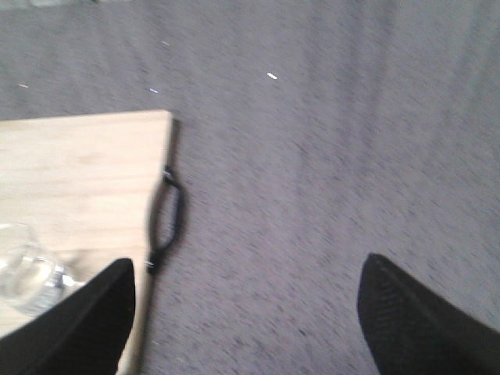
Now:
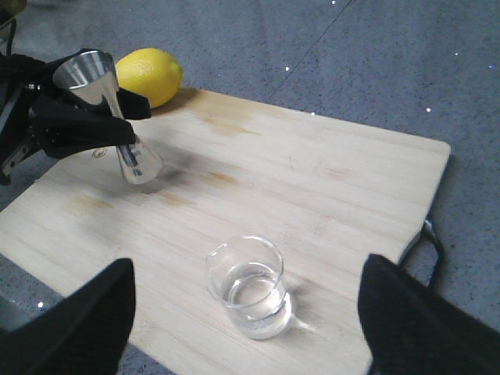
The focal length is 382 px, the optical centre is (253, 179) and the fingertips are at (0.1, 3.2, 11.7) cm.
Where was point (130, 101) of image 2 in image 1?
out of view
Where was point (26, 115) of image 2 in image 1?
out of view
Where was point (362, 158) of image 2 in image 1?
[106, 140]
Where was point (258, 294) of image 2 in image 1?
[36, 278]
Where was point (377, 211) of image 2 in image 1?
[126, 176]
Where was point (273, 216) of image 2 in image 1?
[38, 213]
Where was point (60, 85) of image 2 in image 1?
out of view
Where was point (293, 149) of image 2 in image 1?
[43, 152]
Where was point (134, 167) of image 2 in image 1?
out of view
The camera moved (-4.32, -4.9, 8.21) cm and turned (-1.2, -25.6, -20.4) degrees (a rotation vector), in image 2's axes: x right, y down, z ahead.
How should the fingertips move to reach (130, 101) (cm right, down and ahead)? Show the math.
In image 1: out of view, so can't triangulate
Depth ≈ 32.2 cm
Right of the camera = (x - centre x) * depth / focal length = (130 - 253) * 32.2 / 382 = -10.4 cm
Down from the camera = (y - centre y) * depth / focal length = (101 - 179) * 32.2 / 382 = -6.6 cm
From the fingertips = (right, down, depth) - fingertips = (-10.4, -6.6, 32.2) - (0.1, 3.2, 11.7) = (-10.5, -9.8, 20.5) cm
If I closed now, would that point be between the fingertips? no
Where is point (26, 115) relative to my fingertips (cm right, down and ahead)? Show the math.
In image 1: out of view, so can't triangulate
Depth ≈ 29.9 cm
Right of the camera ≈ -17.5 cm
Down from the camera ≈ -5.0 cm
From the fingertips = (right, down, depth) - fingertips = (-17.5, -5.0, 29.9) - (0.1, 3.2, 11.7) = (-17.6, -8.2, 18.2) cm
If I closed now, would that point be between the fingertips? no
